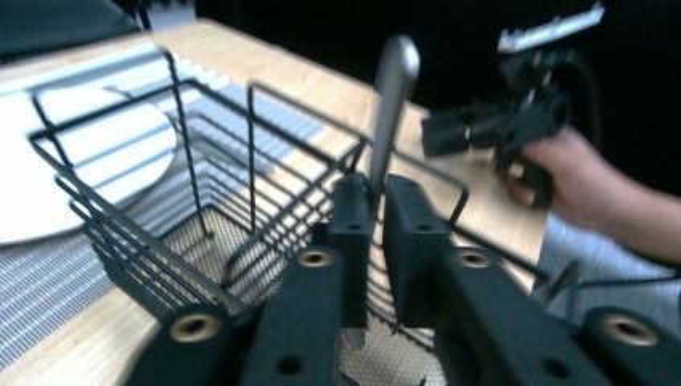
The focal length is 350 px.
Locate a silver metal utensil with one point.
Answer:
(394, 105)

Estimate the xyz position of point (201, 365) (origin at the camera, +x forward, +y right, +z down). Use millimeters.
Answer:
(50, -20, 25)

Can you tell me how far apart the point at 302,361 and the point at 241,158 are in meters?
0.32

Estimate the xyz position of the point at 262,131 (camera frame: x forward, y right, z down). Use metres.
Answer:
(0.389, -0.085, -0.069)

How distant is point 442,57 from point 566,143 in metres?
0.95

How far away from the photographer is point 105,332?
8.43 inches

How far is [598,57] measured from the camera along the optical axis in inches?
36.89

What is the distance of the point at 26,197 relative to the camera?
271 mm

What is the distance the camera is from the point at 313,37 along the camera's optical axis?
1.38 meters

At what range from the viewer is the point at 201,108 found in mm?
402

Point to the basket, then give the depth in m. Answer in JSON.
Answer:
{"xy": [199, 211], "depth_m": 0.252}

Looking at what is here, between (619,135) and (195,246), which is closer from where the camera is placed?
(195,246)

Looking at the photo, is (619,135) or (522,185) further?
(619,135)

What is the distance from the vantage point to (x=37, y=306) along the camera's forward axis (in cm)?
21.8

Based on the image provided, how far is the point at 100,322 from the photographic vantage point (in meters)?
0.22

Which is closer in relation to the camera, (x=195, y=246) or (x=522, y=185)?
(x=195, y=246)

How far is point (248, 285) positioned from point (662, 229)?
35.0 cm

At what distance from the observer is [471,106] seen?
369 millimetres

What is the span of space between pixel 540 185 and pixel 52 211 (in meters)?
0.42
